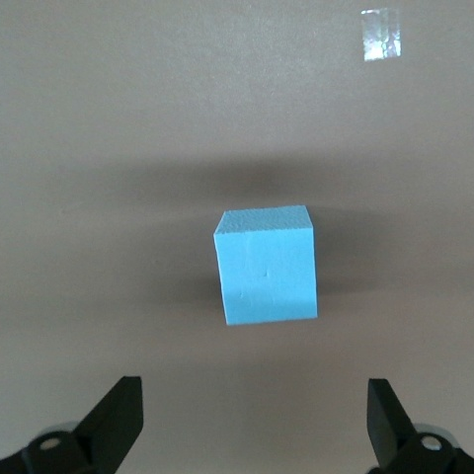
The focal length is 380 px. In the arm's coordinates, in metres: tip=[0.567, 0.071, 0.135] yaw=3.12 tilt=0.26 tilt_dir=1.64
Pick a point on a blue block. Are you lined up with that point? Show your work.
Blue block: pixel (267, 265)
Spot straight below the gripper: (260, 293)
Error right in the picture ≈ 0.005 m
Error up in the picture ≈ 0.019 m
Picture right, in the arm's axes = (cos(yaw), sin(yaw)) = (cos(3.12), sin(3.12)) = (-1.000, 0.022)
Picture up, in the arm's axes = (-sin(yaw), cos(yaw)) = (-0.022, -1.000)
Move = error right · picture right + error up · picture up = 0.005 · (-1.000, 0.022) + 0.019 · (-0.022, -1.000) = (-0.005, -0.019) m
New position = tip + move = (0.567, 0.071) + (-0.005, -0.019) = (0.562, 0.052) m
Distance to move = √((-0.005)² + (-0.019)²) = 0.01965 m
Lined up (within 0.02 m)? 0.01965 < 0.02, so yes
